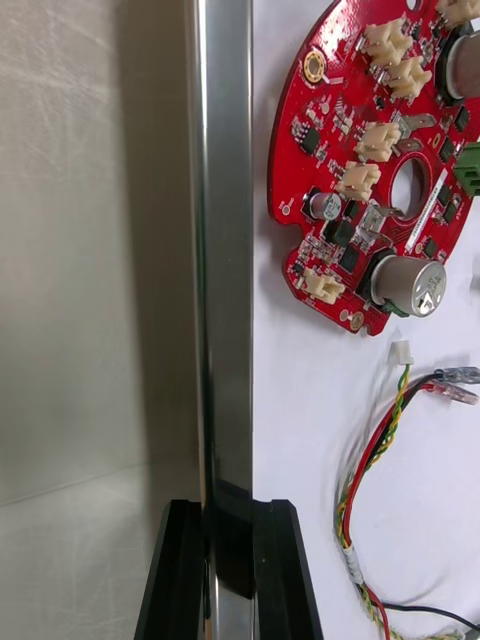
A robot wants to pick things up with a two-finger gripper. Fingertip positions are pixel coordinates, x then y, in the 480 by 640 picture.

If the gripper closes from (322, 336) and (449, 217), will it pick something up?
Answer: Yes

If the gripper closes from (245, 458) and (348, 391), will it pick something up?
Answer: No

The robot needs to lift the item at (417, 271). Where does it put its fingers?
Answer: [[387, 375], [399, 168]]

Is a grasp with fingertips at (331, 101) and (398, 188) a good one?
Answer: Yes

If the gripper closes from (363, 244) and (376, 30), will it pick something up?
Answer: No

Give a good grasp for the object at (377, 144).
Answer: [[345, 119], [384, 188]]

